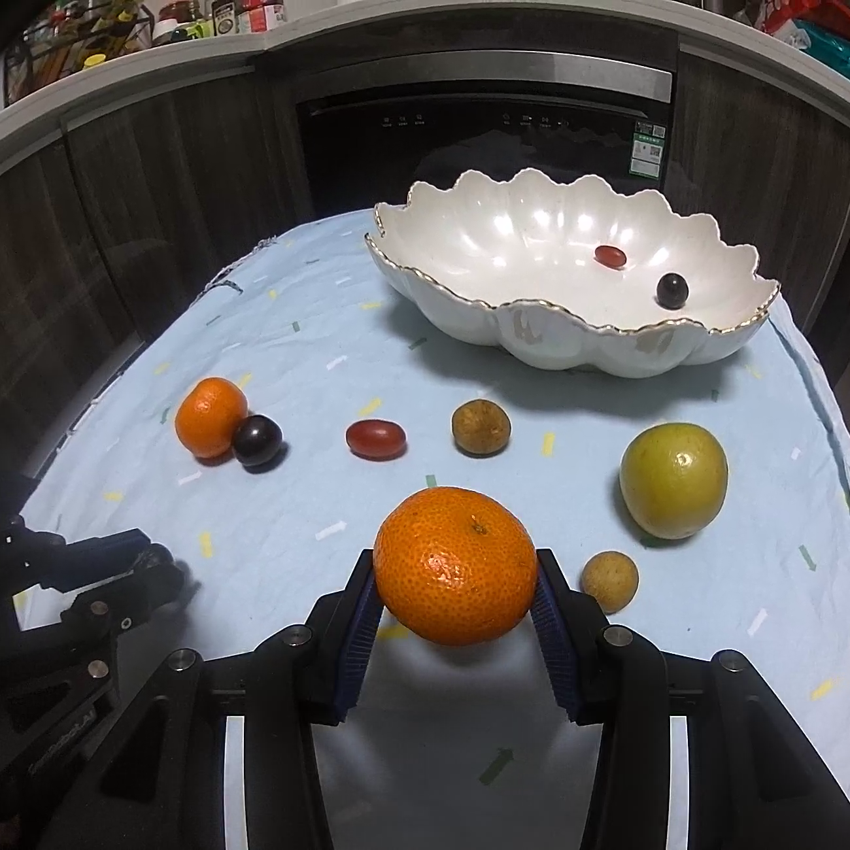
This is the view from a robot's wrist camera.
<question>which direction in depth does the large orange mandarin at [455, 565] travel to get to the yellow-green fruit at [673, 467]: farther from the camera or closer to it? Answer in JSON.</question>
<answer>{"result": "farther"}</answer>
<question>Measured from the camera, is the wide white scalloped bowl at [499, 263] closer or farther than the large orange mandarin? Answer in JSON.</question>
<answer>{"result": "farther"}</answer>
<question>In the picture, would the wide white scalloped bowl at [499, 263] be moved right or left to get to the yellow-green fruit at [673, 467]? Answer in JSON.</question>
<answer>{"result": "right"}</answer>
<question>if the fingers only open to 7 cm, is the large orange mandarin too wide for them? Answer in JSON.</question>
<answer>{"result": false}</answer>
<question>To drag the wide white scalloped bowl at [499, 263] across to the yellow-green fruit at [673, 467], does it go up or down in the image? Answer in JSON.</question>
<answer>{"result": "down"}</answer>
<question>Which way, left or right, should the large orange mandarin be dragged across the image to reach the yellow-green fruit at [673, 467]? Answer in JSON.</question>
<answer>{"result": "right"}</answer>
